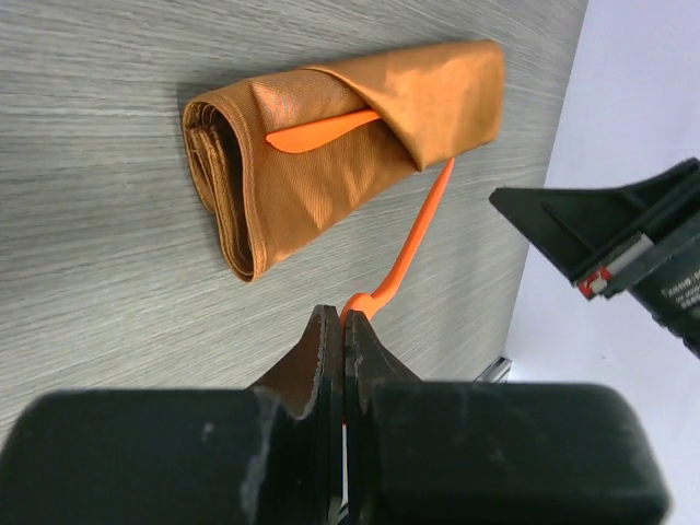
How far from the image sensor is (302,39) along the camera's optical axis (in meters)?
0.209

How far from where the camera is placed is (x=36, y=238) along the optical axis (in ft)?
0.479

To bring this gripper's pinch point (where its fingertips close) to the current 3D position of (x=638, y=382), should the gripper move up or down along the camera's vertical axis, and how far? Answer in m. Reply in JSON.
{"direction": "down", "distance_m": 0.155}

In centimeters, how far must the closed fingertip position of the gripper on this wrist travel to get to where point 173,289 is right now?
8.9

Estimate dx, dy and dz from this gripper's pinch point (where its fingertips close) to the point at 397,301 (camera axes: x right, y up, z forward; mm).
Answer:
(42, -12, 212)

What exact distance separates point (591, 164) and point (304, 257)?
1.703ft

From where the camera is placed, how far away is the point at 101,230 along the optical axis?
16.2 centimetres

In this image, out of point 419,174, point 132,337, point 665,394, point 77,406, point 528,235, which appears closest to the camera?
point 77,406

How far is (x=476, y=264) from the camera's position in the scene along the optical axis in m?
0.481

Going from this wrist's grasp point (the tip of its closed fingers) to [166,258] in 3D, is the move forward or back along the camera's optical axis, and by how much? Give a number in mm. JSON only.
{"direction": "forward", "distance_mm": 37}

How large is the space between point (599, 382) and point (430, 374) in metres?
0.362

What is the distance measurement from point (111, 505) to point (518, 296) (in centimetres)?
74.1

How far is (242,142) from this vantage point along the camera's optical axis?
16.6cm

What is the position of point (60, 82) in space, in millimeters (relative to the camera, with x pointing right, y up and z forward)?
(-95, 60, 139)

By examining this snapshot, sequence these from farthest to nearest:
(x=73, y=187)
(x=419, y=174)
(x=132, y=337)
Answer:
1. (x=419, y=174)
2. (x=132, y=337)
3. (x=73, y=187)

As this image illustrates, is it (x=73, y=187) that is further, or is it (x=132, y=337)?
(x=132, y=337)

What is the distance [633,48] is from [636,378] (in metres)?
0.457

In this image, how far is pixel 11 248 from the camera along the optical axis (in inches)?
5.56

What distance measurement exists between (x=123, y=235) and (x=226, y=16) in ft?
0.325

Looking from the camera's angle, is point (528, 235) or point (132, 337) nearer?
point (132, 337)

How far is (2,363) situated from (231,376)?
10.8 centimetres

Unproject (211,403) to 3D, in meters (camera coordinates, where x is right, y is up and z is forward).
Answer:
(-0.011, -0.011, 0.034)

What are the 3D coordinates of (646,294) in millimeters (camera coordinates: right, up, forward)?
(187, -19, 269)

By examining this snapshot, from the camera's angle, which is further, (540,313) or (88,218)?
(540,313)

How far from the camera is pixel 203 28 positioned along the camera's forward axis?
17.0 centimetres

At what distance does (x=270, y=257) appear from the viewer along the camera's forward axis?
202mm

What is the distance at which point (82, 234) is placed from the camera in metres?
0.157
